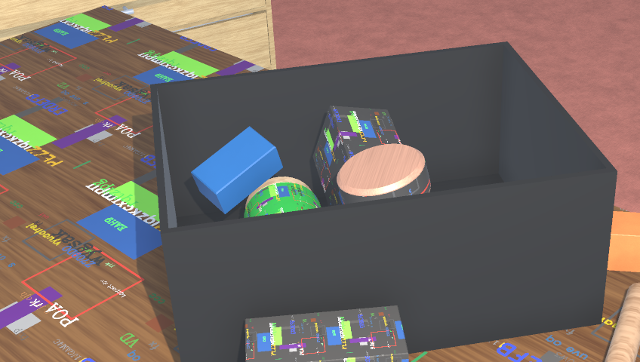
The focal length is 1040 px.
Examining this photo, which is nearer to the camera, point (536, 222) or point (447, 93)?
point (536, 222)

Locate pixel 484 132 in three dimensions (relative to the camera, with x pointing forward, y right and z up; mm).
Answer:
(1215, 193, 57)

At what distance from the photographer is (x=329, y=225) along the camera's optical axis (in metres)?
0.89

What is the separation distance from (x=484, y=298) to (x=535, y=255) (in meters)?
0.06

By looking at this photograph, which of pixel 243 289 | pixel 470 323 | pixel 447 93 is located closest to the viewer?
pixel 243 289

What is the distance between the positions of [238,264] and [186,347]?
98 mm

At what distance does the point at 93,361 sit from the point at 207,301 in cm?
15.9

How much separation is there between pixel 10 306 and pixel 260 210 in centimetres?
27.8

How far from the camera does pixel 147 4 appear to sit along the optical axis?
2.28 metres

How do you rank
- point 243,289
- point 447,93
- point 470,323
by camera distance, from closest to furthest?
point 243,289, point 470,323, point 447,93

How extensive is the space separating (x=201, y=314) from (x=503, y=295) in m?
0.28

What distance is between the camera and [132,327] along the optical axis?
1.03 m

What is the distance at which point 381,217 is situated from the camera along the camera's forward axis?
89.5 cm

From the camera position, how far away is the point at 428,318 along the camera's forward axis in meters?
0.96

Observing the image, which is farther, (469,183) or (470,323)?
(469,183)

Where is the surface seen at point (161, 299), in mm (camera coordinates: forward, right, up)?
(1071, -163, -122)

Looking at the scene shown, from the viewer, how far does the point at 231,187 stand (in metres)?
1.07

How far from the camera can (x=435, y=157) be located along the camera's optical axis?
1.22 m

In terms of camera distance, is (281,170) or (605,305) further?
(281,170)

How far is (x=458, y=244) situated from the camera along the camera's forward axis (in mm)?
923

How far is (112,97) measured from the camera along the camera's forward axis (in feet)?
4.90

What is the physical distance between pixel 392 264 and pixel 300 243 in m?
0.09

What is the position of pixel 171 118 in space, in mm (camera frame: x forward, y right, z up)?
(1138, -162, 68)
